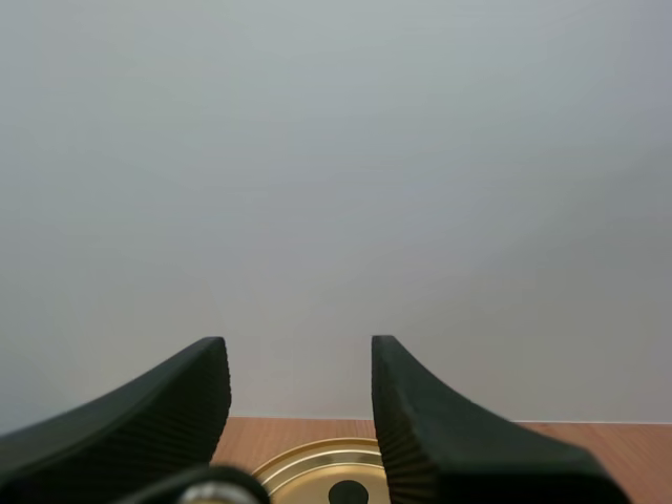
The distance from the camera to the spot at <63, 280> is 16.5 inches.
The spot at <275, 42> sits 13.7 inches from the camera.
When the spot at <107, 356> and the spot at <206, 60> are compared by camera distance, the farther is the spot at <107, 356>.
